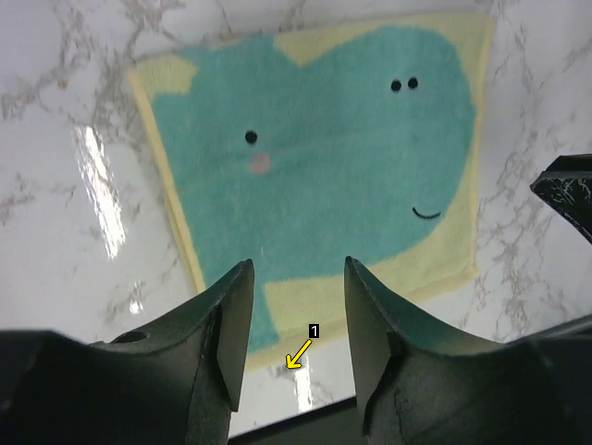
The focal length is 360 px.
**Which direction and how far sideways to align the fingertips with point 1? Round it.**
1 cm left

